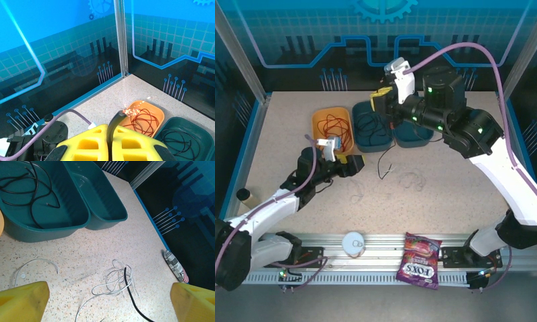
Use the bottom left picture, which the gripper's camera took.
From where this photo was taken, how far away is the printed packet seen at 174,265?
0.574 meters.
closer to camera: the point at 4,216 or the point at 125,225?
The point at 4,216.
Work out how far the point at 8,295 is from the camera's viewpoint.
0.071 meters.
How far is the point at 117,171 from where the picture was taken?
0.689 meters.
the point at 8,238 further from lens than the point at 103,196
Nope.
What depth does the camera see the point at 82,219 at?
0.295 meters.
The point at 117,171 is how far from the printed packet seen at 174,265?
0.548 meters.
